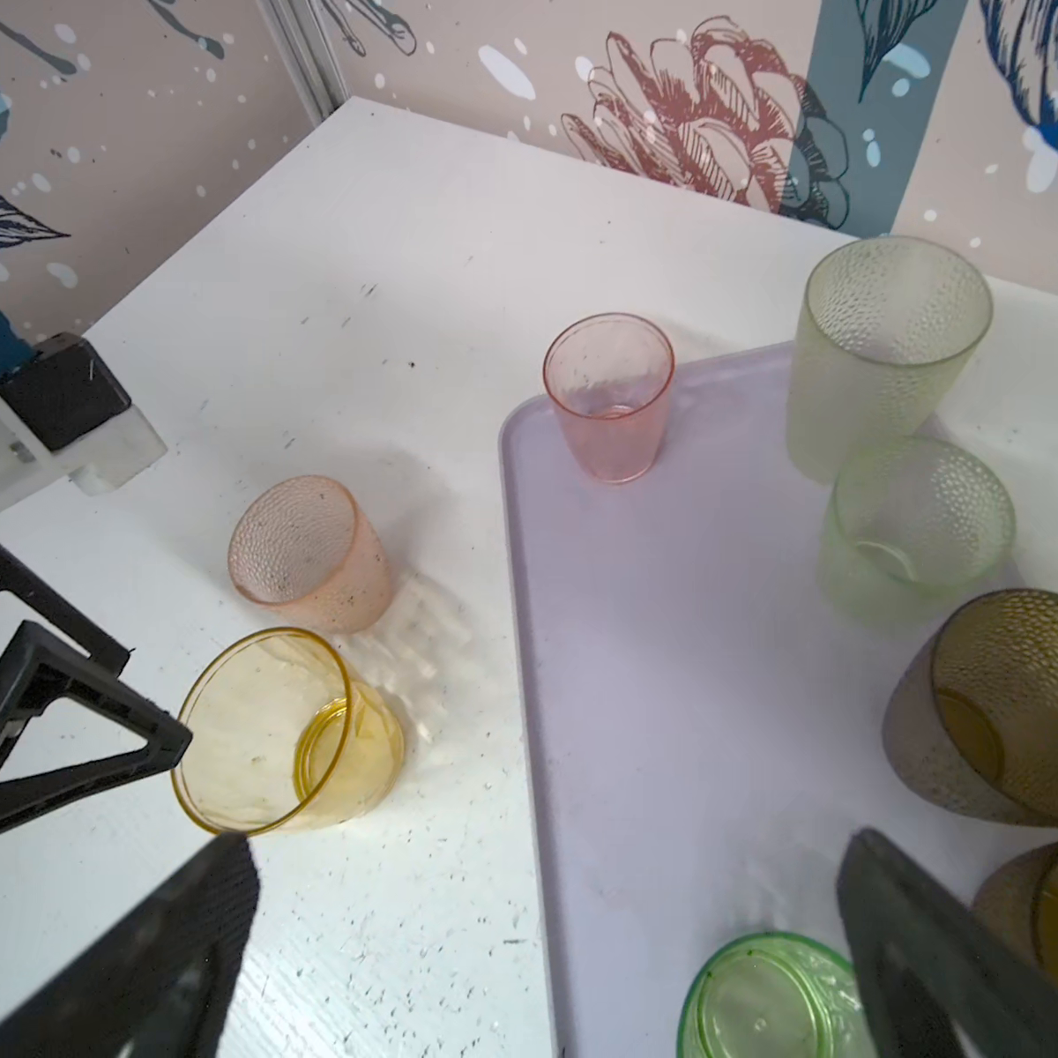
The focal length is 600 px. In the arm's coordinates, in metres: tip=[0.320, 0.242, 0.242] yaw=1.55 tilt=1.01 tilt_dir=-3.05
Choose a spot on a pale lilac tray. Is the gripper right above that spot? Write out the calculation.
Pale lilac tray: at (706, 689)
Where the gripper would land: (623, 885)
Gap right in the image ≈ 0.051 m
Gap up in the image ≈ 0.086 m
Image right, in the arm's axes = (cos(yaw), sin(yaw)) = (cos(1.55), sin(1.55)) = (0.021, 1.000)
Image up, in the arm's axes = (-sin(yaw), cos(yaw)) = (-1.000, 0.021)
Move = gap right × image right + gap up × image up = 0.051 × (0.021, 1.000) + 0.086 × (-1.000, 0.021) = (-0.085, 0.053) m
Target = tip + move = (0.320, 0.242) + (-0.085, 0.053) = (0.235, 0.295) m
Length of the move = √((-0.085)² + 0.053²) = 0.100 m
Lined up (within 0.02 m)? 0.100 ≥ 0.02, so no
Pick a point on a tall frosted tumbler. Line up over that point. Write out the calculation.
Tall frosted tumbler: at (895, 317)
Where the gripper would land: (623, 885)
Gap right in the image ≈ 0.168 m
Gap up in the image ≈ 0.244 m
Image right, in the arm's axes = (cos(yaw), sin(yaw)) = (cos(1.55), sin(1.55)) = (0.021, 1.000)
Image up, in the arm's axes = (-sin(yaw), cos(yaw)) = (-1.000, 0.021)
Move = gap right × image right + gap up × image up = 0.168 × (0.021, 1.000) + 0.244 × (-1.000, 0.021) = (-0.240, 0.173) m
Target = tip + move = (0.320, 0.242) + (-0.240, 0.173) = (0.080, 0.415) m
Length of the move = √((-0.240)² + 0.173²) = 0.296 m
Lined up before the move (within 0.02 m)? 0.296 ≥ 0.02, so no
